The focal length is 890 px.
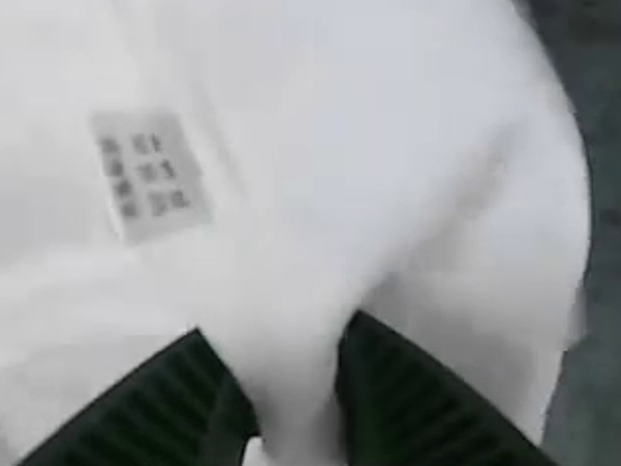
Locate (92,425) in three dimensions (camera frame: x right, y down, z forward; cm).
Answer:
(-2.4, 2.1, 10.3)

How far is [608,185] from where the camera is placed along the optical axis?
0.557 feet

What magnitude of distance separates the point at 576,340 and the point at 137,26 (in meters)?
0.11

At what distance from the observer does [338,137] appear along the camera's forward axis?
0.458 ft

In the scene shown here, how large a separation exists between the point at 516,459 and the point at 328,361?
36 mm

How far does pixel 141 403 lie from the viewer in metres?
0.11

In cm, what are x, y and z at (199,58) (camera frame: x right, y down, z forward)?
(-1.7, -2.7, 14.0)

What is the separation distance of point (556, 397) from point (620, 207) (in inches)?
1.89

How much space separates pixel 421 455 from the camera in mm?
101

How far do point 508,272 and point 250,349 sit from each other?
51mm

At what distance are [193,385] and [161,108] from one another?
0.05 meters

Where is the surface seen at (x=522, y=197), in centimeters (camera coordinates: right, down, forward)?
(3.5, -0.6, 14.5)

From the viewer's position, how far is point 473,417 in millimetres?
105

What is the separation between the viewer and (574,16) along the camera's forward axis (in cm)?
15.4

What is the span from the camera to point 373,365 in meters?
0.12

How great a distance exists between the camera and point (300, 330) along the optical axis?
12.8 centimetres

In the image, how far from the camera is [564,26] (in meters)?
0.15
